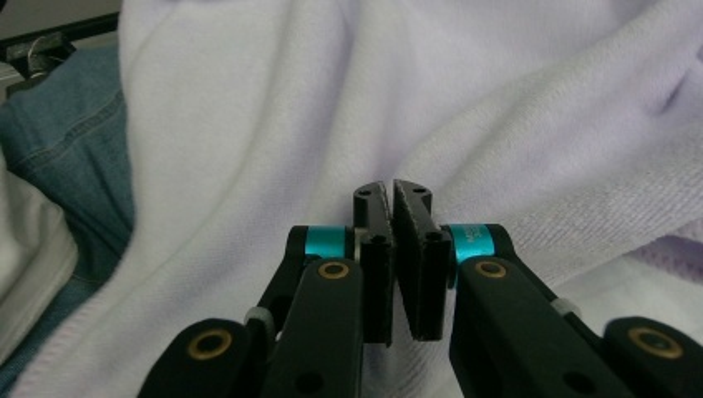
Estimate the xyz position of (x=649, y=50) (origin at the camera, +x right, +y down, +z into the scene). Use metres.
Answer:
(0.128, -0.064, 0.154)

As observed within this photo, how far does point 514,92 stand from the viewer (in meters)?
0.165

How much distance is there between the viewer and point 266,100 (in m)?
0.168

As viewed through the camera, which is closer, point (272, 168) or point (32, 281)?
point (272, 168)

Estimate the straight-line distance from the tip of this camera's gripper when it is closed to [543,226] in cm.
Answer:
5.4

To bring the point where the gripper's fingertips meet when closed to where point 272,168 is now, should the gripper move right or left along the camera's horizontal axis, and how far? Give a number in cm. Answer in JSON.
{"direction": "left", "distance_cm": 4.1}

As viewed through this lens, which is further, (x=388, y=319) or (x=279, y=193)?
(x=279, y=193)

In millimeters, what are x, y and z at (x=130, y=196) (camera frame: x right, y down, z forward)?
(-183, -2, 297)

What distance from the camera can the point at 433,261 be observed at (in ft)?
0.261

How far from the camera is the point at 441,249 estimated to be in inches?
3.11

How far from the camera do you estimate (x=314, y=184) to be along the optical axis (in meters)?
0.162

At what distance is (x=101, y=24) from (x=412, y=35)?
4.561ft

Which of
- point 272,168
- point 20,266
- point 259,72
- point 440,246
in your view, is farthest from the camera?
point 20,266

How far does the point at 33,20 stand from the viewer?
1.184 meters

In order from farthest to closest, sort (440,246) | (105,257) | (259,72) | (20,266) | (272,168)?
(105,257), (20,266), (259,72), (272,168), (440,246)

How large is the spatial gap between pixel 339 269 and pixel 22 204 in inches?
10.49

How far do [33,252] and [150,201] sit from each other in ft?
0.407

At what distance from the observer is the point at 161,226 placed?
0.158 metres

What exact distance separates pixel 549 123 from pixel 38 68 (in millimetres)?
1321

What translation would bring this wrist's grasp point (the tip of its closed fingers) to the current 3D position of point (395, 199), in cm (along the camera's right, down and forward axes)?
(0.5, -0.6, 0.0)

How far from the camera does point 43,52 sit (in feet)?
3.346

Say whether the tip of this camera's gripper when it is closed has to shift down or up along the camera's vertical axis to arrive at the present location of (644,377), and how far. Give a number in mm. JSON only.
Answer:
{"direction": "down", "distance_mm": 19}

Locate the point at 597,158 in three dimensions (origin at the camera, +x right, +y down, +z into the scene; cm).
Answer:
(10.1, -1.6, 14.6)

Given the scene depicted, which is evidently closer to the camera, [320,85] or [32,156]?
[320,85]

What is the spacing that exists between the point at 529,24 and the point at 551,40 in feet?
0.045

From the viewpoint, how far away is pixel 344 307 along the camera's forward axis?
6.1cm
